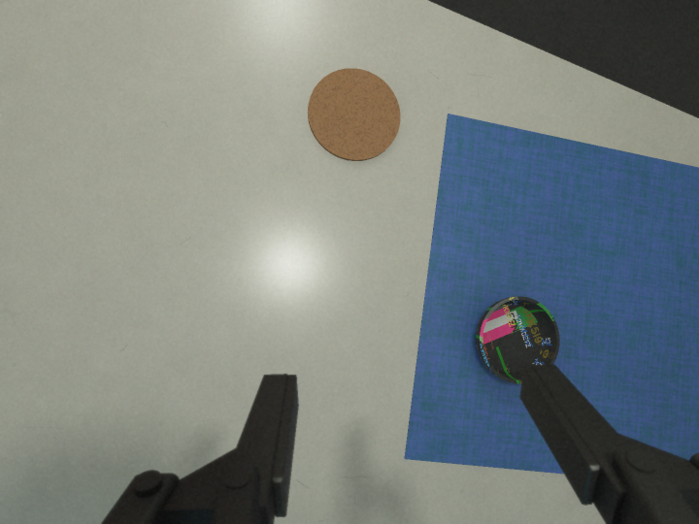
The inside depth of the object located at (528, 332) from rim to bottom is 0.017 metres.
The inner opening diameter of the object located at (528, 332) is 0.072 metres.
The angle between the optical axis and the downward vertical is 11°.
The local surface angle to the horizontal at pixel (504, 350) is 0°.
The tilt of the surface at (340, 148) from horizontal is 0°.
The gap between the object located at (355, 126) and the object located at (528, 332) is 0.173 metres.
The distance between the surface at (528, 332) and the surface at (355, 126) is 0.251 metres.
